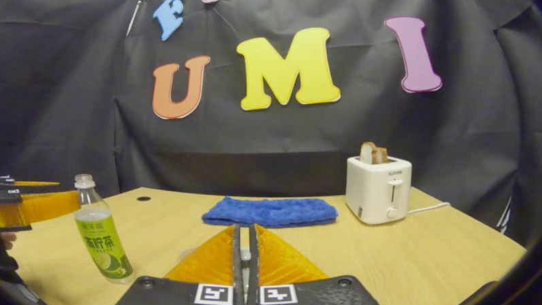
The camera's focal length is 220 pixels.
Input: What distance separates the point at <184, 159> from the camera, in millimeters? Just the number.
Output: 782
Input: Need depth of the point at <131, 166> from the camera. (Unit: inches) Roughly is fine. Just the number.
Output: 35
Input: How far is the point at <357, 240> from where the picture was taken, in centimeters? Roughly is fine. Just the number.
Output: 39
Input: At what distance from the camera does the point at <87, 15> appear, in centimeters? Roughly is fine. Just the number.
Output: 70
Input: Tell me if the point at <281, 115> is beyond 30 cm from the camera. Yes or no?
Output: Yes
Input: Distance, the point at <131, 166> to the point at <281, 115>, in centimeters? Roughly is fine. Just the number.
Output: 75
